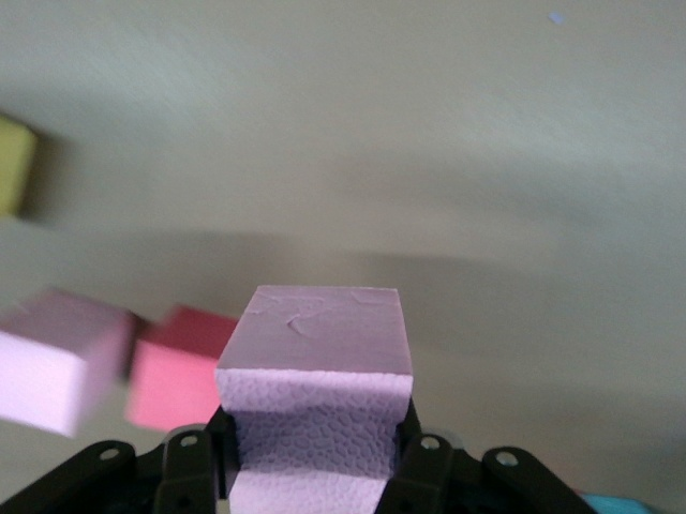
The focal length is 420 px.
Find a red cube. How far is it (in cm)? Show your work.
Location: (176, 369)
Endpoints: (164, 430), (192, 308)
Apparent size = √((192 − 164)² + (430 − 308)²) = 125 px
Physical size ≈ 8.0 cm
Depth = focal length × physical size / apparent size = 420 × 8.0 / 125 = 26.9 cm
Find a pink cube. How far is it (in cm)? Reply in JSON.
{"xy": [317, 380], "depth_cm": 12.7}
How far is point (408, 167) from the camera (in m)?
0.278
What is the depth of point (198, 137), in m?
0.268
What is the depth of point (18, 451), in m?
0.338
